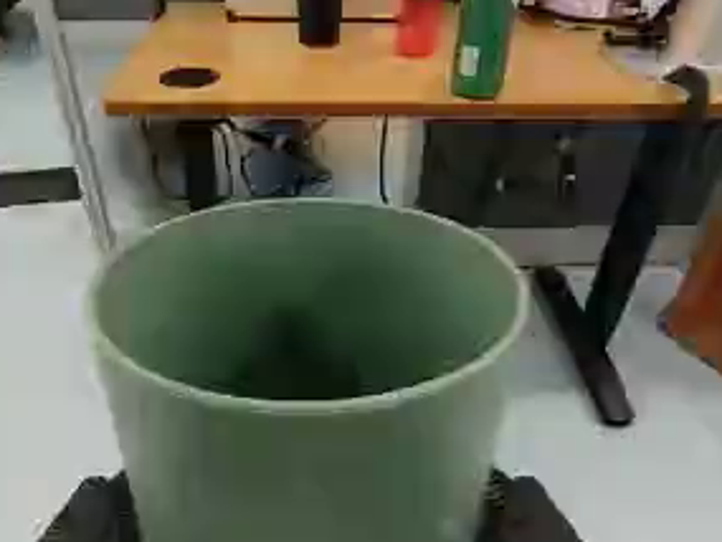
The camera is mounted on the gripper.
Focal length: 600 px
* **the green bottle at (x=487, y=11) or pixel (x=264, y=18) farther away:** Pixel (x=264, y=18).
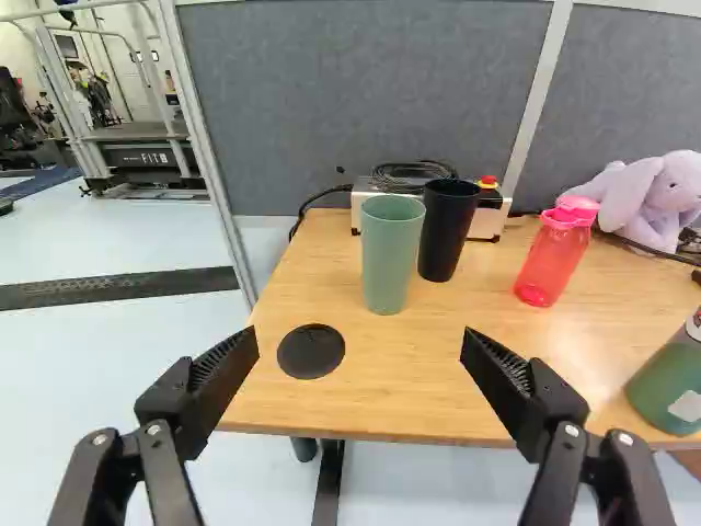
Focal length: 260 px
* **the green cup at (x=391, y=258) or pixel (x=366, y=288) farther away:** Pixel (x=366, y=288).
